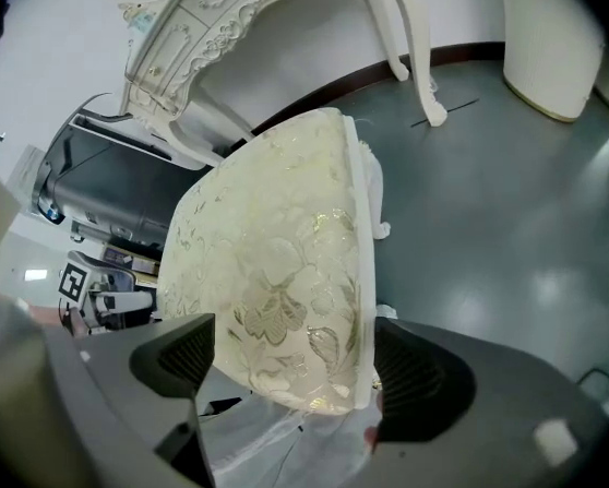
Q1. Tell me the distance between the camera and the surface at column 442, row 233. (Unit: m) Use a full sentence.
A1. From the look of it, the surface at column 442, row 233 is 0.391 m from the camera.

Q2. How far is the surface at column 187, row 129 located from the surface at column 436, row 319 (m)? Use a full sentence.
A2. The straight-line distance between the surface at column 187, row 129 and the surface at column 436, row 319 is 1.526 m.

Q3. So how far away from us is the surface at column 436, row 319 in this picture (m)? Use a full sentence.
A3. The distance from the camera to the surface at column 436, row 319 comes out to 0.351 m.

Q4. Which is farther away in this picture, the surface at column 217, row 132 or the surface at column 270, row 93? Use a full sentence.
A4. Of the surface at column 217, row 132 and the surface at column 270, row 93, the one farther from the camera is the surface at column 217, row 132.

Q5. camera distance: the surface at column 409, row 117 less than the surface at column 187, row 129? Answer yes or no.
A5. yes

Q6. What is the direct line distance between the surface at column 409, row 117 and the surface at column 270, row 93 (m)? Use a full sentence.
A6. The estimated distance from the surface at column 270, row 93 to the surface at column 409, row 117 is 0.722 m.

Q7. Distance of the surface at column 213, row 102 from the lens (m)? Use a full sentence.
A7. The camera sees the surface at column 213, row 102 at a depth of 0.668 m.

